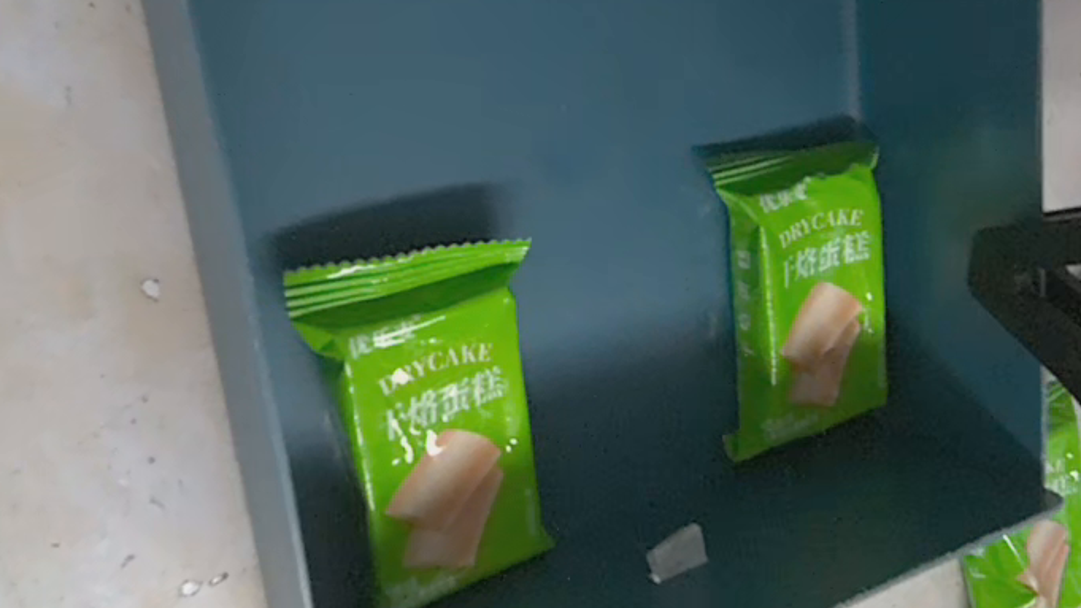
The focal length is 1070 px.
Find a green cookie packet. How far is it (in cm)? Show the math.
Pixel: (411, 329)
Edge pixels: (403, 254), (457, 590)
Size in pixels = sqrt((457 - 403)^2 + (590 - 254)^2) = 340 px
True size: about 7.1 cm
Distance from the camera = focal length * true size / size in pixels = 1070 * 7.1 / 340 = 22.3 cm
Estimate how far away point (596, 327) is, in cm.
26.1
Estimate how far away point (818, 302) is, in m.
0.272
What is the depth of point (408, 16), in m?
0.230
